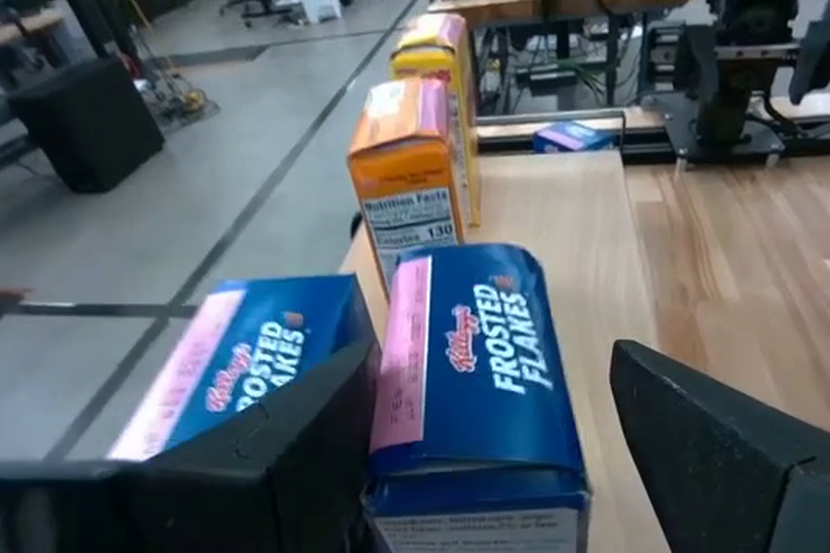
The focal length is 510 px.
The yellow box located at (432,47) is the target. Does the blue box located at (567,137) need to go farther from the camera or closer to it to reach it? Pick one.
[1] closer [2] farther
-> 1
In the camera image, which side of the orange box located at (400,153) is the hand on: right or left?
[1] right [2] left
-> 1
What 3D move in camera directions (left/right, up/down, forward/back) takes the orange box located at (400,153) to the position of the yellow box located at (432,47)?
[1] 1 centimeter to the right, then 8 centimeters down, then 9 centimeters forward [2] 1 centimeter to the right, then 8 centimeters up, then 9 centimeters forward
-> 2
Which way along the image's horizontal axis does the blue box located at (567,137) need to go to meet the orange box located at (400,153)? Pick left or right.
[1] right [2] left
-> 2
